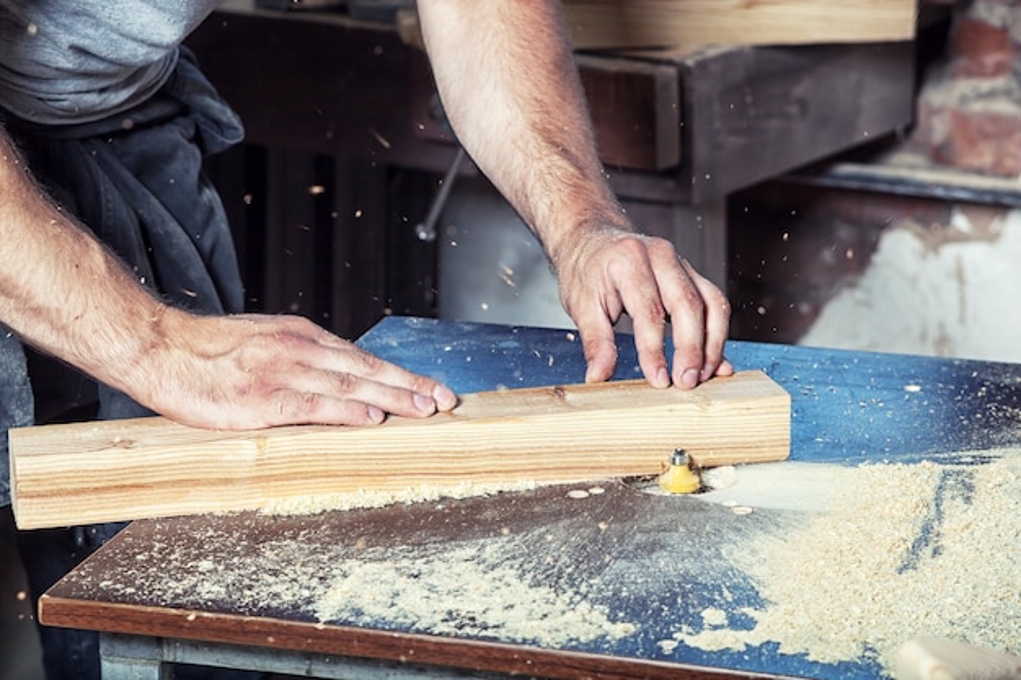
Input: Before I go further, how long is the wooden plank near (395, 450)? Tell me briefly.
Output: Maybe 45 cm.
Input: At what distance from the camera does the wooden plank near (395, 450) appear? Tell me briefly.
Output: Somewhere near 138 cm.
